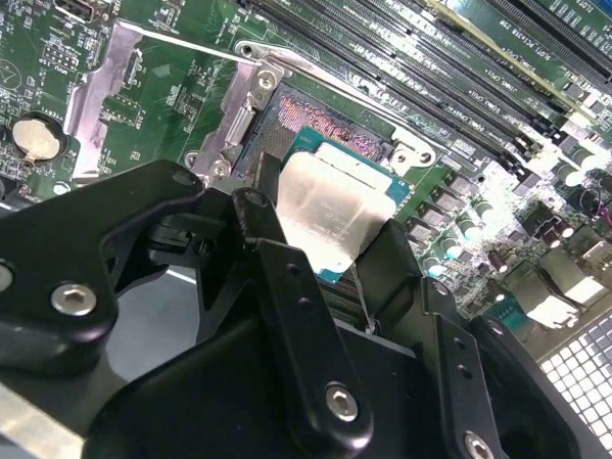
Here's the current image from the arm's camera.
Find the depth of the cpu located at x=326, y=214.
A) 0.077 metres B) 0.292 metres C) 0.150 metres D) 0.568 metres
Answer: C
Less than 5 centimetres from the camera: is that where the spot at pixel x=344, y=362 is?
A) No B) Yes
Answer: A
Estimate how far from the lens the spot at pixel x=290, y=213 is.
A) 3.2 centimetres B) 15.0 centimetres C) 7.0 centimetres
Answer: B
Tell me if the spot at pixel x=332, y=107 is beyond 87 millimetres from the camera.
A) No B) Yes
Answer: B
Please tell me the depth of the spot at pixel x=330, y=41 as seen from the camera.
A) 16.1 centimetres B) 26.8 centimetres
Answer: A
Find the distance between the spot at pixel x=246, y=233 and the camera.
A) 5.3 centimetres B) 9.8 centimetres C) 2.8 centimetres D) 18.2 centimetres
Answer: B
